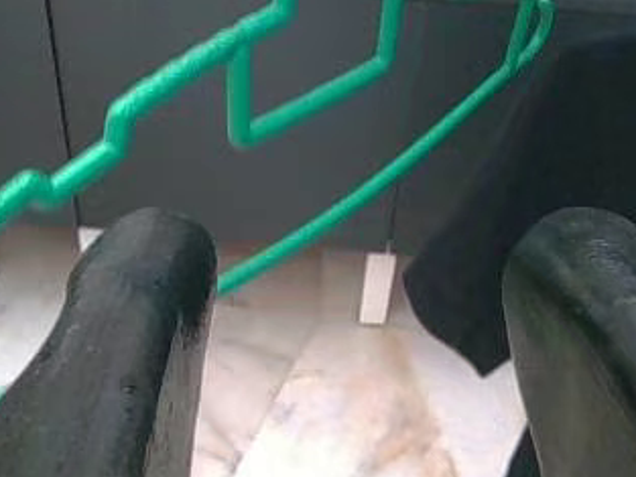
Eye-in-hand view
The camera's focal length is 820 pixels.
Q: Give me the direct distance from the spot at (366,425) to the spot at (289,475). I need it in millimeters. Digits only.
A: 121
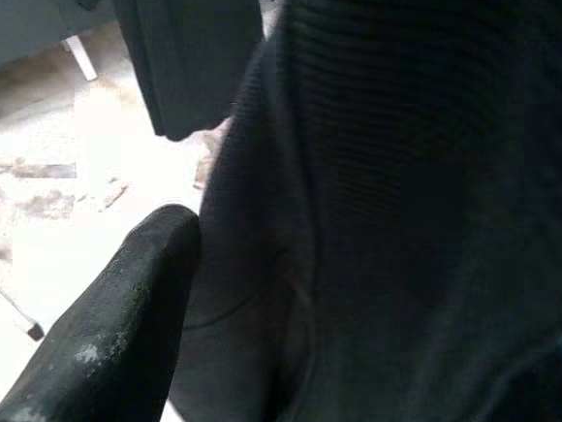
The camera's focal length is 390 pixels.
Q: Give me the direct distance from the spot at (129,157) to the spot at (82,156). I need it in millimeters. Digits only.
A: 133
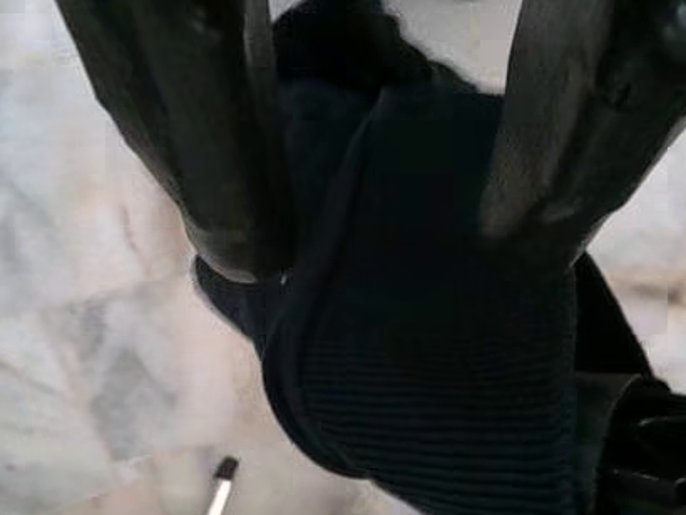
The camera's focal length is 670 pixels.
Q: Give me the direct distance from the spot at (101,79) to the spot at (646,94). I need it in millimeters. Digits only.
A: 51
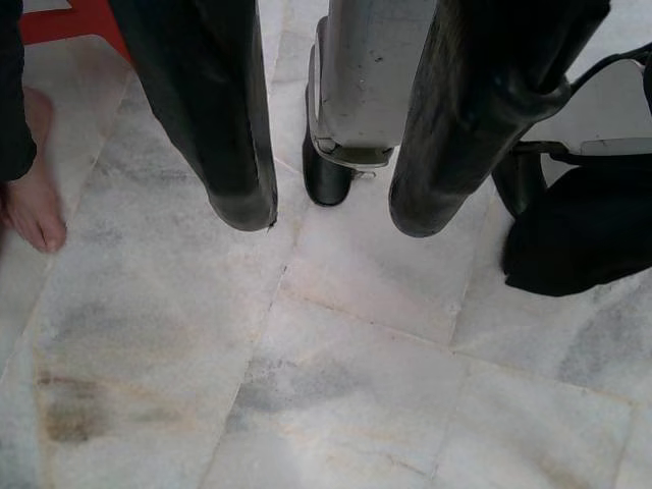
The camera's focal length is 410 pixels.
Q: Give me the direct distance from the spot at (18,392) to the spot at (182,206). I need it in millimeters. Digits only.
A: 366
